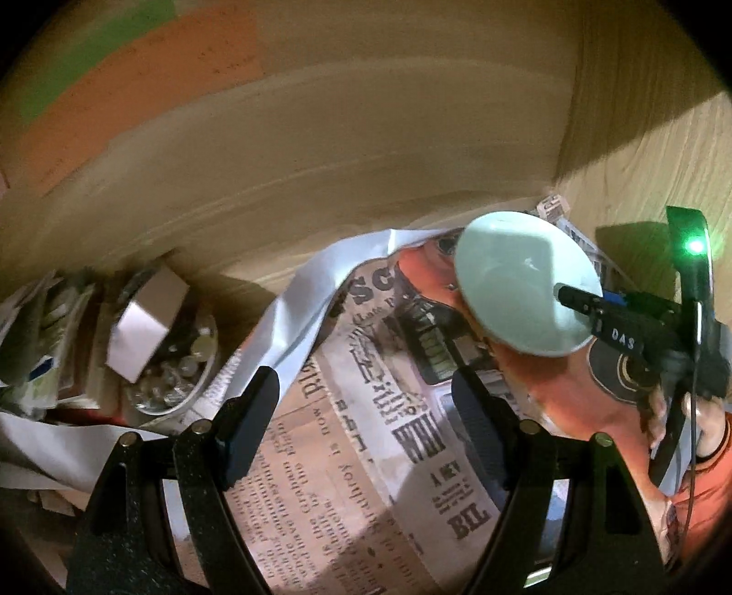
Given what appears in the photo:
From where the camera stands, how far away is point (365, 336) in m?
0.201

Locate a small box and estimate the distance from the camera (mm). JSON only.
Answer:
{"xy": [141, 320], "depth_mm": 130}

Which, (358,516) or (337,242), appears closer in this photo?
(358,516)

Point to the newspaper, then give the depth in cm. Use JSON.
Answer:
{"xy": [366, 439], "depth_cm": 15.9}

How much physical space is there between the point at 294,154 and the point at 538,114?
24.3 centimetres

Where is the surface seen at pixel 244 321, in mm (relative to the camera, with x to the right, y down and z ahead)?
(-109, 23, 238)

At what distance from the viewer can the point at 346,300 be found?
0.723 ft

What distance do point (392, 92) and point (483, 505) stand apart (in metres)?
0.274

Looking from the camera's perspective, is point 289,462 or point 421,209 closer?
point 289,462

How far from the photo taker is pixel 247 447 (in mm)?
75

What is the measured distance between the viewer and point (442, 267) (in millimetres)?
238

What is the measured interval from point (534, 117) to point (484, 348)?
23.5cm

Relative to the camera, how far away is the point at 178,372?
153 millimetres

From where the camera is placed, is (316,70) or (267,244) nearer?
(316,70)

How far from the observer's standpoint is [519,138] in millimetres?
216

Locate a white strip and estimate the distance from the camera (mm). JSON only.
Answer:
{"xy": [320, 293], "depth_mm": 203}

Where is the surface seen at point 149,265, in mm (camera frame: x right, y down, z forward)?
(-166, -24, 170)

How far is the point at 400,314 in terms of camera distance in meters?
0.211

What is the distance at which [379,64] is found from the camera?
0.456 ft

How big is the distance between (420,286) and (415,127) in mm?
129
